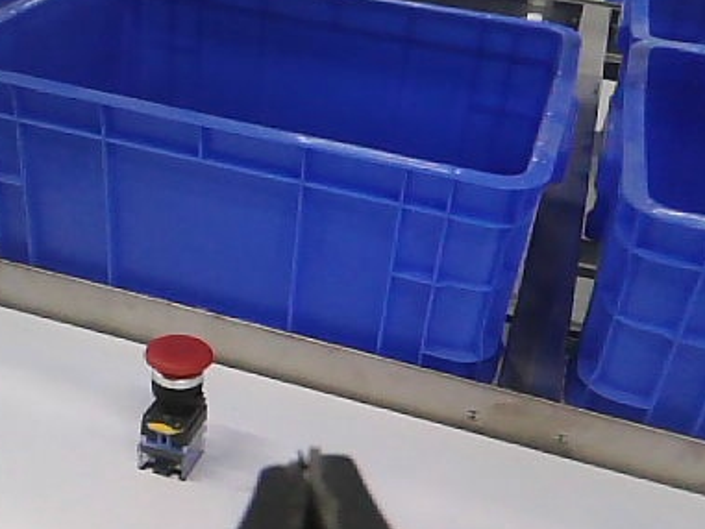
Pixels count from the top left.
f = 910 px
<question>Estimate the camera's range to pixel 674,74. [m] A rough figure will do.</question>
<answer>0.77 m</answer>
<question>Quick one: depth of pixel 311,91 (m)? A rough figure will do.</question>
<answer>0.86 m</answer>
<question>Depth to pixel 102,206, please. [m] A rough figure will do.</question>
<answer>0.62 m</answer>
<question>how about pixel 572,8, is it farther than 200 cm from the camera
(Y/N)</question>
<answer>N</answer>
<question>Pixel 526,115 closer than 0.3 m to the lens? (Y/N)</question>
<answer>N</answer>
